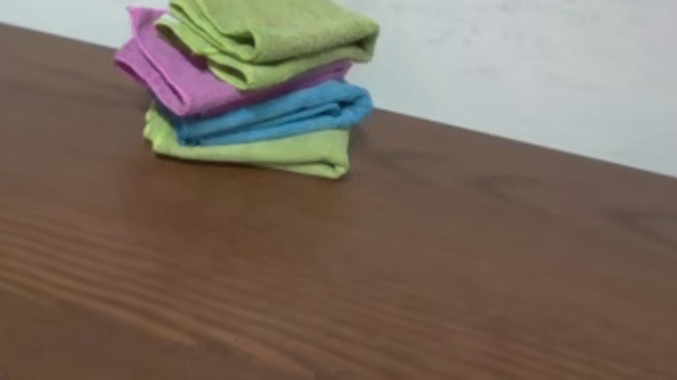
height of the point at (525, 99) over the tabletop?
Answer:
About 31mm
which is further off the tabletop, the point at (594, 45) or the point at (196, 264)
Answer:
The point at (594, 45)
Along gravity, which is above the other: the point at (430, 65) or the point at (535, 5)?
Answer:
The point at (535, 5)
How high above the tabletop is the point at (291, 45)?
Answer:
About 95mm
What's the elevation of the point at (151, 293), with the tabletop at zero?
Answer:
About 0mm
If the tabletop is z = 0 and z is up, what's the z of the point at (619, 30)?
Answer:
About 113mm
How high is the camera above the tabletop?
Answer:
About 246mm
